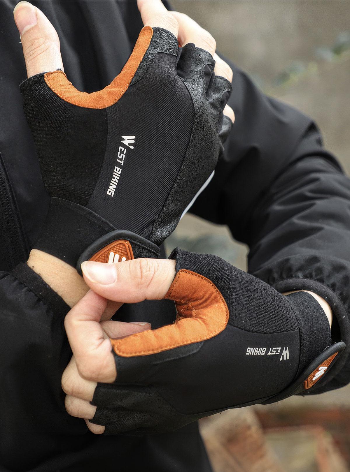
How far away does the glove pull tab @ column 311, row 373 sit from the point where this was shot?
373 mm

What is the depth value of the fingerless cycling glove @ column 216, row 351?
343 mm

Estimate the extra distance from the camera to pixel column 320, row 292 compared with the orange palm padding @ column 188, row 321.
56 mm

is the elastic glove cuff @ column 87, row 236 closer than 740 mm to the camera
yes

